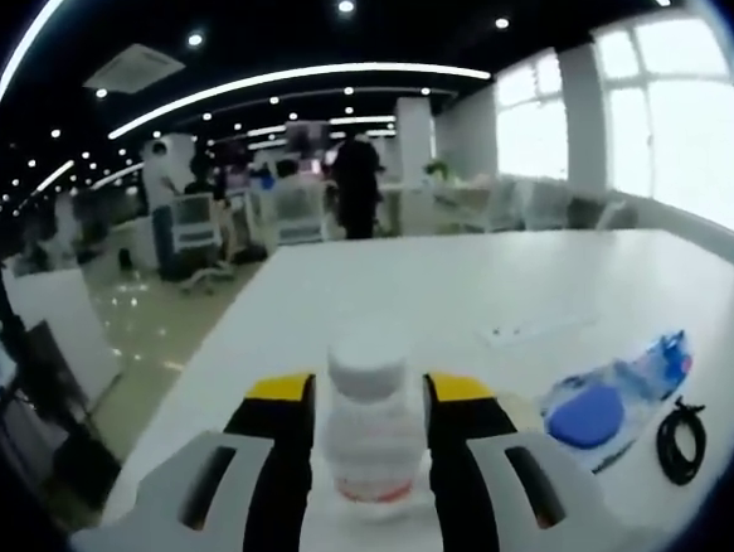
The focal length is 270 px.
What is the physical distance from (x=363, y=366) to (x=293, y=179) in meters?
2.344

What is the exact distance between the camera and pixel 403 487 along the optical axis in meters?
0.109

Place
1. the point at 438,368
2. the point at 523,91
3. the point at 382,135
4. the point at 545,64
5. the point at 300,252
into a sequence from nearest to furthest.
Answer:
the point at 438,368 < the point at 300,252 < the point at 545,64 < the point at 523,91 < the point at 382,135

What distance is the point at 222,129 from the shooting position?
170.25 inches

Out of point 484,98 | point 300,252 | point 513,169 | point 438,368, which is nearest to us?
point 438,368

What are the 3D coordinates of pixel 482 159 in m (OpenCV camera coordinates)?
(2.175, -2.153, 4.332)

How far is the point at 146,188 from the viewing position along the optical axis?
226.7 cm

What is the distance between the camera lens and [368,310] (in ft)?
1.548

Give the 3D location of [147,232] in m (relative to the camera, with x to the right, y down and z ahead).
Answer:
(-3.300, -0.595, 2.987)

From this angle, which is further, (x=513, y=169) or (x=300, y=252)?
(x=513, y=169)

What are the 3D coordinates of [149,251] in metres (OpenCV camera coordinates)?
(-3.328, -0.318, 3.075)

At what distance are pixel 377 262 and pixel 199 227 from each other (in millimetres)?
2177

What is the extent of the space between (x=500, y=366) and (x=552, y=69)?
148.59 inches

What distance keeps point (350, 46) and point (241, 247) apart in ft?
10.405

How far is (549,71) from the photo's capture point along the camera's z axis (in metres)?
2.004

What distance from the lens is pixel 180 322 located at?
6.814 feet

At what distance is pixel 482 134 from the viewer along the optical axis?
4.126m

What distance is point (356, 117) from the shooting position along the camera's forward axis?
4882 mm

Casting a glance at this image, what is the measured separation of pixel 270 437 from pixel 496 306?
0.461m

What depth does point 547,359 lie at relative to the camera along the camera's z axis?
297mm

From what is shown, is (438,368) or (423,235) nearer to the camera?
(438,368)

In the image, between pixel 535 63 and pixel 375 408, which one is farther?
pixel 535 63

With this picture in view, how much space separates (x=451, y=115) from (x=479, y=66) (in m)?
2.022
